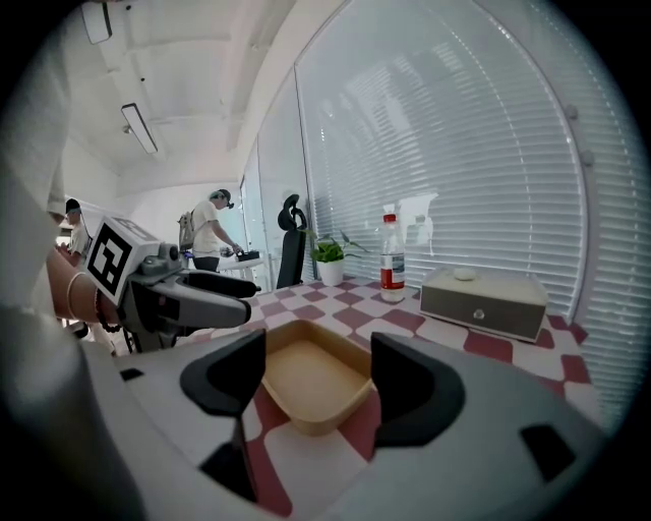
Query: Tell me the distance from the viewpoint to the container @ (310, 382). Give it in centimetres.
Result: Roughly 17.3 cm from the viewpoint.
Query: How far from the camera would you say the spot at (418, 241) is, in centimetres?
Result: I'd say 44.1 cm.
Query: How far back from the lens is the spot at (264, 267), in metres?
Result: About 1.670 m from the camera.
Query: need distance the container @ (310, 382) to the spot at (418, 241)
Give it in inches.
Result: The distance is about 18.9 in.
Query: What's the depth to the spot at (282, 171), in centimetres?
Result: Its depth is about 113.5 cm.
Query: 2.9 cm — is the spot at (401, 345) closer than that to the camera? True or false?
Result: False.
